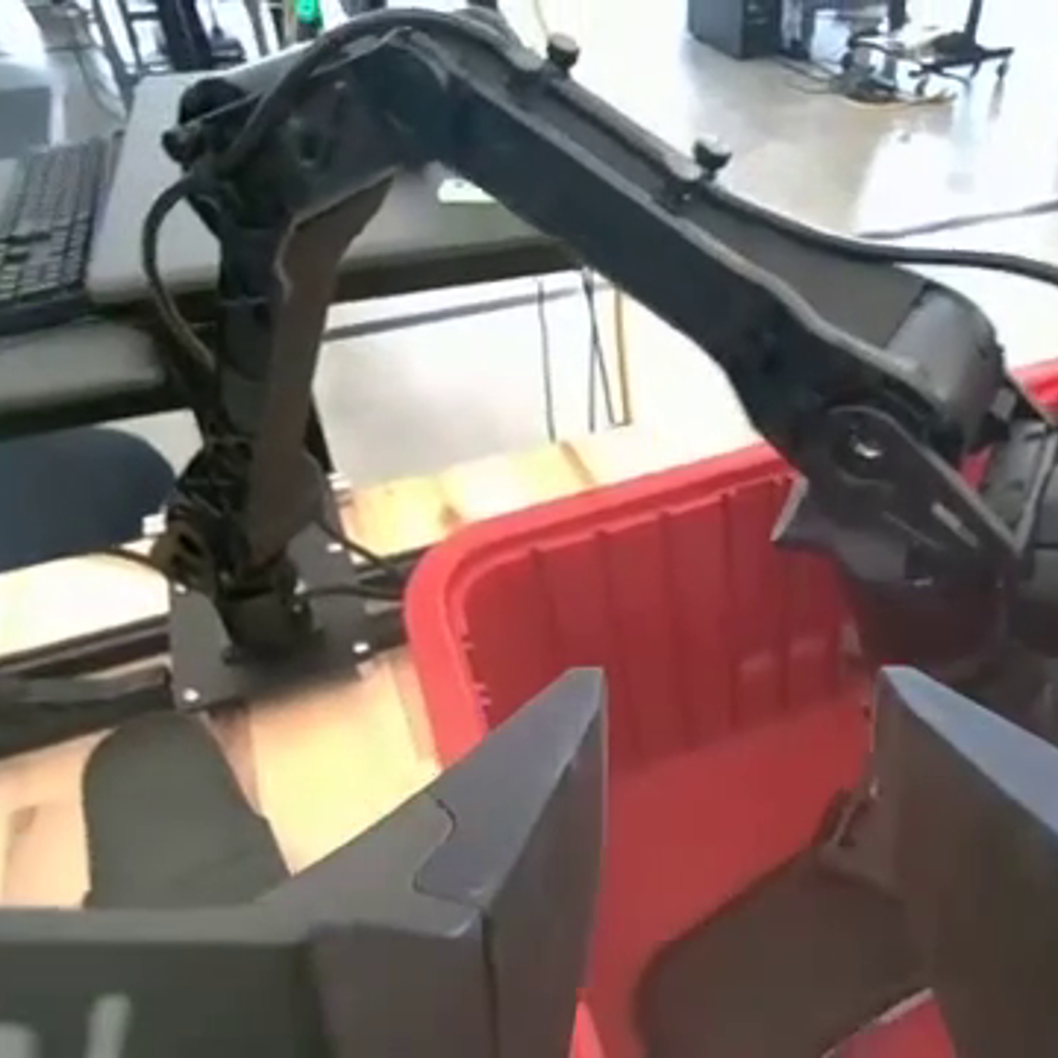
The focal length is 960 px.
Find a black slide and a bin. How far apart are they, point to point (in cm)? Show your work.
Black slide: at (183, 847), depth ≈ 48.2 cm
Bin: at (627, 577), depth ≈ 46.9 cm
Gap across the image ≈ 26.5 cm
Depth gap = 48.2 - 46.9 = 1.3 cm
Distance = √(gap across the image² + depth gap²) = √(26.5² + 1.3²) = 26.5 cm
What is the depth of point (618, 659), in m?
0.499
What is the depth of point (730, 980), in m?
0.443
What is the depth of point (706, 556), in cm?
48.3
